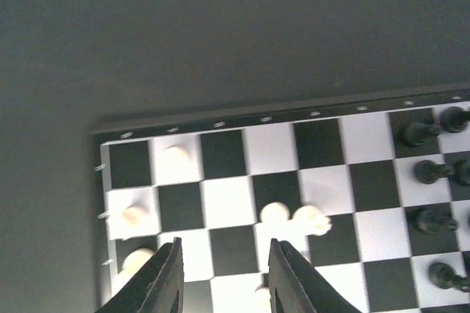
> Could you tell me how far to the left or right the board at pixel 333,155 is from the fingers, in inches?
About 2.8 inches to the right.
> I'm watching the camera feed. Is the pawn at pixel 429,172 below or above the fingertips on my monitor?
The pawn at pixel 429,172 appears above the fingertips in the image.
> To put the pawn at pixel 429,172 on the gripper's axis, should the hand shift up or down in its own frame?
The gripper should go down.
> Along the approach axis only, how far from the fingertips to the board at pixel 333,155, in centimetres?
The board at pixel 333,155: 10.9 centimetres.
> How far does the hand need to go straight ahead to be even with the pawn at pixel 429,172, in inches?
Roughly 3.8 inches ahead of the tips.
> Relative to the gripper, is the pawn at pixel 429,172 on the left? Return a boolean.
false
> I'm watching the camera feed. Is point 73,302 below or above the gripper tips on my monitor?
Point 73,302 appears below the gripper tips in the picture.
